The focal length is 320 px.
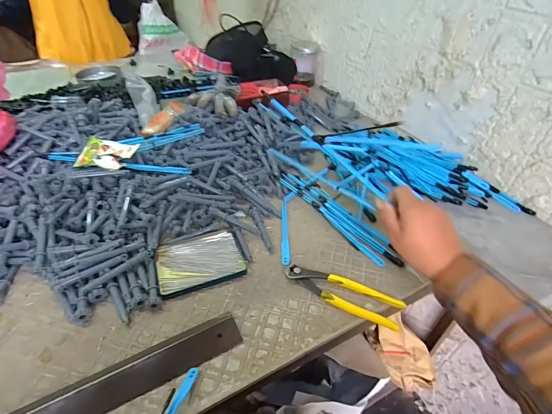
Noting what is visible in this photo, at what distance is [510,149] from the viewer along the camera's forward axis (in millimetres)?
594

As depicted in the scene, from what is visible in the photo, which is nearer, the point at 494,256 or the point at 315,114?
the point at 494,256

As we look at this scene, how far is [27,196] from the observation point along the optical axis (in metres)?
0.536

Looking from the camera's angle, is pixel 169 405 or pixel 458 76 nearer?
pixel 169 405

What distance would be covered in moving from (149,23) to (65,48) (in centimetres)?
44.3

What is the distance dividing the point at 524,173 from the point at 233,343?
580 millimetres

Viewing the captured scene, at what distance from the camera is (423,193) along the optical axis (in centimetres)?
58.6

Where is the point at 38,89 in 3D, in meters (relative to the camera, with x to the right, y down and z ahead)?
(-0.771, -0.382, 1.035)

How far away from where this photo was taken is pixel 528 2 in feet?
1.656

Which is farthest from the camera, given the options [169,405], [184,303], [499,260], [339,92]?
[339,92]

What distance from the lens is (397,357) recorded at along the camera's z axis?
872 millimetres

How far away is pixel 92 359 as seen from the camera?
0.387 meters

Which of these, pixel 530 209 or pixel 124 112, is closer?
pixel 530 209

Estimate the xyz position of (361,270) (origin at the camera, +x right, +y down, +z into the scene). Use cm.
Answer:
(13.1, 9.7, 49.6)

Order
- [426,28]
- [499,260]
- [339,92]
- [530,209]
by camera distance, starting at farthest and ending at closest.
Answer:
[339,92], [426,28], [530,209], [499,260]

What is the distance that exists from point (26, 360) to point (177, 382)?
0.633ft

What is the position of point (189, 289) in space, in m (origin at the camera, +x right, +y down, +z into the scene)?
(-0.126, 0.120, 0.465)

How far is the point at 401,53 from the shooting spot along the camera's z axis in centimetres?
72.9

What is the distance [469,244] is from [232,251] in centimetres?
39.2

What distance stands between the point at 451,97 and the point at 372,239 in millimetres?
367

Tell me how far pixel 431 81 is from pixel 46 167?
2.538 ft

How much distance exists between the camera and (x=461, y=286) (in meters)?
0.333

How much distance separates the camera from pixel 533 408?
0.930ft
